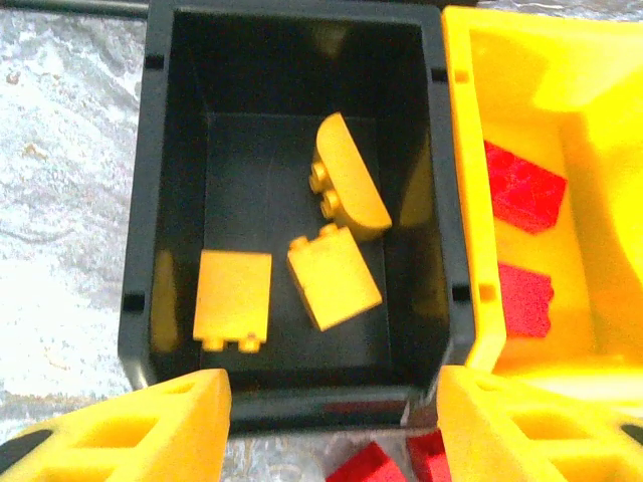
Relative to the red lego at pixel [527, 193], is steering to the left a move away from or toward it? away from
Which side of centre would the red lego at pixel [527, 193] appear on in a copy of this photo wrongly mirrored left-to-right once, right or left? left
